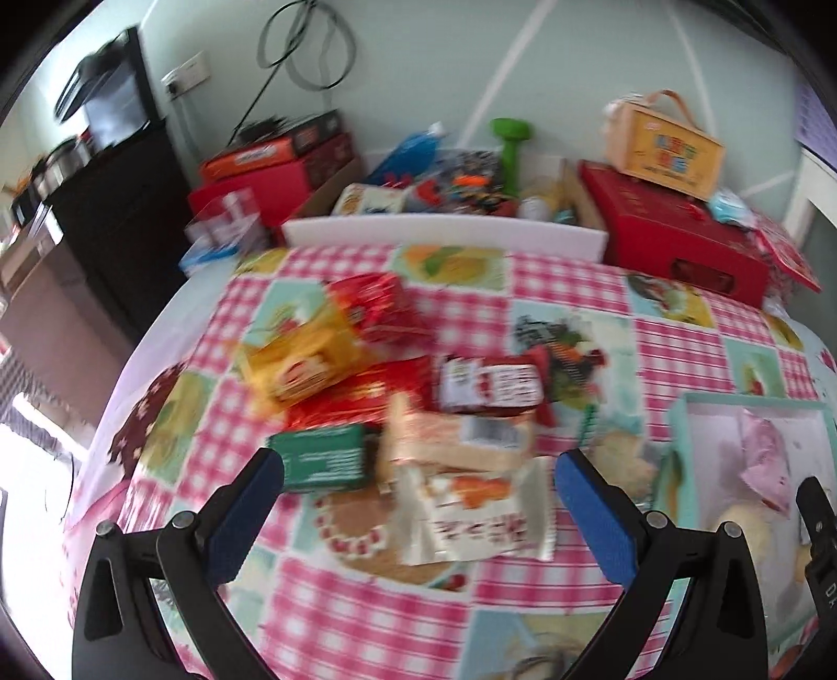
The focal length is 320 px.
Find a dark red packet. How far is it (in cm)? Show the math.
Location: (491, 387)
Edges: (435, 395), (547, 388)
Size in the image = sqrt((547 - 435)^2 + (395 - 388)^2) = 112 px
Actual size: about 7.9 cm
Distance = focal length * actual size / size in the image = 320 * 7.9 / 112 = 22.6 cm
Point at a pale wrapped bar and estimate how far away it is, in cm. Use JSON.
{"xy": [460, 439], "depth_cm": 18.0}
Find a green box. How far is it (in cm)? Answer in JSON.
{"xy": [324, 460], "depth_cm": 19.0}
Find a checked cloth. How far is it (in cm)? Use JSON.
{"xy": [570, 282], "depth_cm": 28.7}
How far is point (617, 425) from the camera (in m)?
0.211
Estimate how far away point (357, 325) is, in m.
0.242
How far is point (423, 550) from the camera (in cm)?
16.5
